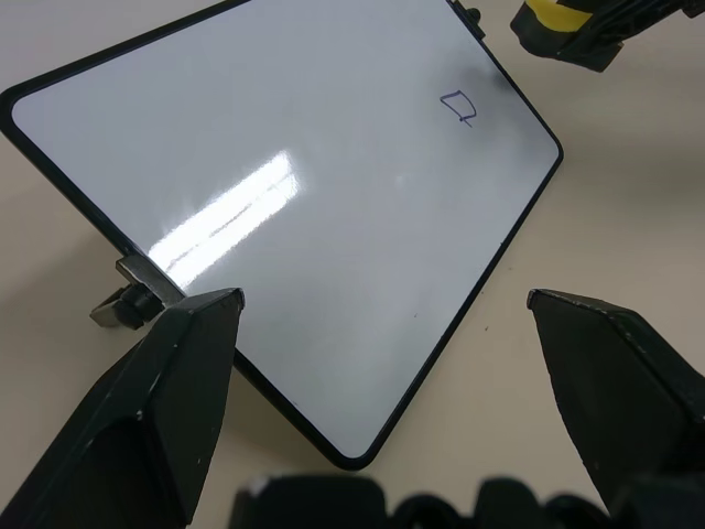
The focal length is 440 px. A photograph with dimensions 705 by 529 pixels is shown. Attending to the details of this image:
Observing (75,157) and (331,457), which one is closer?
(75,157)

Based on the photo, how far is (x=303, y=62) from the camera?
0.738ft

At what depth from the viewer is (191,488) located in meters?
0.07

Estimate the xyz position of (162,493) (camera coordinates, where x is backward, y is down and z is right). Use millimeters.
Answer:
(-64, 34, -28)

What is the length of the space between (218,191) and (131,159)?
0.115 feet

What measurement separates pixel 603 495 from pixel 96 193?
0.576 feet

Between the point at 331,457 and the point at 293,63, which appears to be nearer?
the point at 331,457

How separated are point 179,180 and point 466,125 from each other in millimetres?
184

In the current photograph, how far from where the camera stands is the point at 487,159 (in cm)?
27.8

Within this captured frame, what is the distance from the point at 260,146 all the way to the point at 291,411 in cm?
11.8

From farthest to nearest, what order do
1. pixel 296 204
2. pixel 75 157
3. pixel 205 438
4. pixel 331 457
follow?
pixel 296 204 > pixel 331 457 > pixel 75 157 > pixel 205 438

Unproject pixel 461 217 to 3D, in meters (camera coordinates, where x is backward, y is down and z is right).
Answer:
(-0.252, -0.028, 0.063)

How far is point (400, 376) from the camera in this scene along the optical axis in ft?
0.67

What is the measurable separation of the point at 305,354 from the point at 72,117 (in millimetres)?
129

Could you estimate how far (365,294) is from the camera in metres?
0.21

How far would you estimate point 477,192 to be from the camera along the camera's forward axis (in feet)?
0.87

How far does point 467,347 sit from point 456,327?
1.2 cm

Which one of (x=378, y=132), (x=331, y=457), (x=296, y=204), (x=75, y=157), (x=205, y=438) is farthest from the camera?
(x=378, y=132)

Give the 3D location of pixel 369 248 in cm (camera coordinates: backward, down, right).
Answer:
(-21.6, -0.9, 0.8)

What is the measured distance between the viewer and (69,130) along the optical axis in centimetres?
16.0

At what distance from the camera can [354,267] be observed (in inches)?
8.22

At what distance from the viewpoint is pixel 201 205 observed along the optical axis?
0.587 feet

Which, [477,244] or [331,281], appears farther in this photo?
[477,244]
